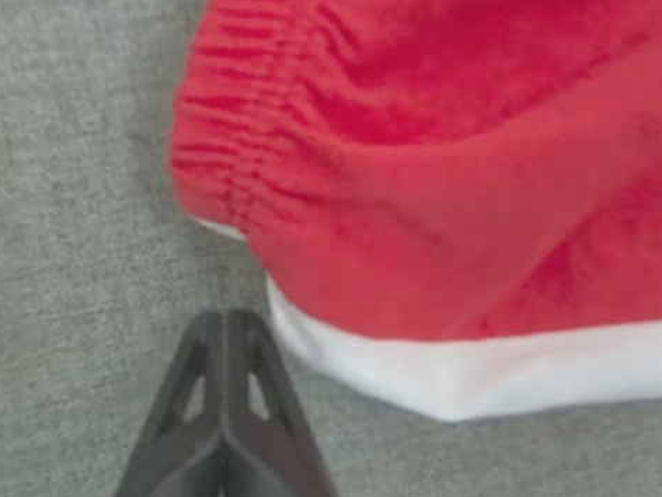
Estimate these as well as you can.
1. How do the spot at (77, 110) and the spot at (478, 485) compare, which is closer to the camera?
the spot at (77, 110)
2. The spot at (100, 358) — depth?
roughly 9.4 cm
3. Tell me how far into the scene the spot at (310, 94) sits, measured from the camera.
roughly 8.9 cm
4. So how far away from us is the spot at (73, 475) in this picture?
roughly 9.4 cm
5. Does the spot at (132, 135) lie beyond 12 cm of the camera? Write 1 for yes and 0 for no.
0
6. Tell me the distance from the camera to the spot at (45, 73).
roughly 9.1 cm
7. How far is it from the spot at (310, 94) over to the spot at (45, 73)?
roughly 3.8 cm
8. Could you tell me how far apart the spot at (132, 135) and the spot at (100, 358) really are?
roughly 3.3 cm
